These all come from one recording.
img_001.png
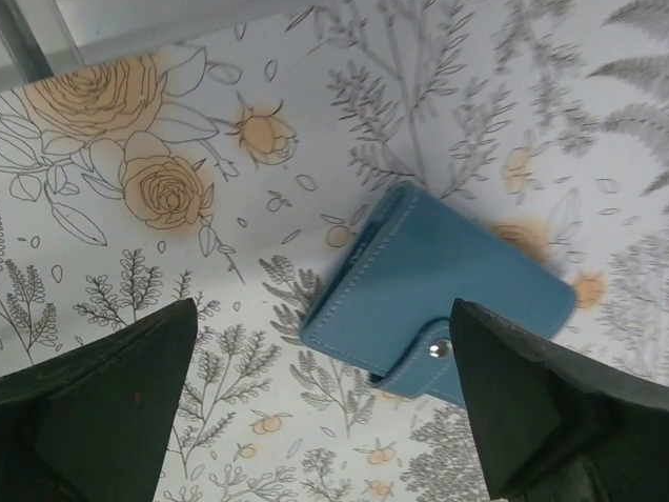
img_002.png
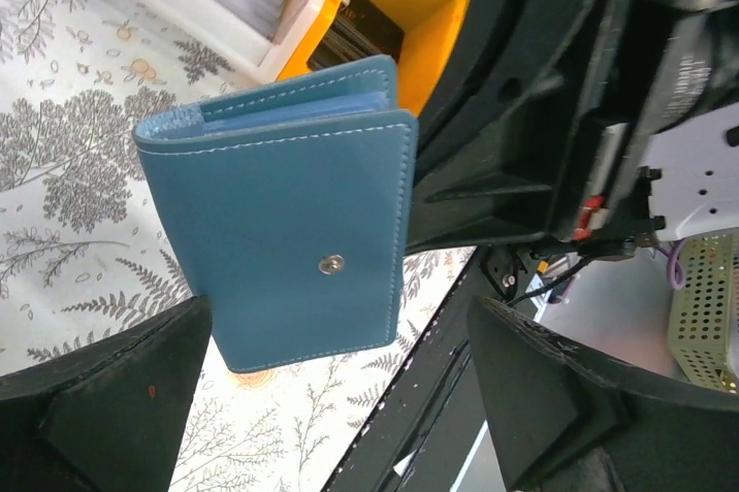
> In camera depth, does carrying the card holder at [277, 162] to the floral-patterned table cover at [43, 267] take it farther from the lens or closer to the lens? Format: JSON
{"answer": "farther"}
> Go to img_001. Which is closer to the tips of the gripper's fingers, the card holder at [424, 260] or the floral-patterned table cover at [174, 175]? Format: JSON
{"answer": "card holder"}
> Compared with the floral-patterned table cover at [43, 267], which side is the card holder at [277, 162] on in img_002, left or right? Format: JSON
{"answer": "right"}
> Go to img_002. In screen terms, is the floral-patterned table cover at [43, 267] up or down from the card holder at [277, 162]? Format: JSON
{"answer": "down"}
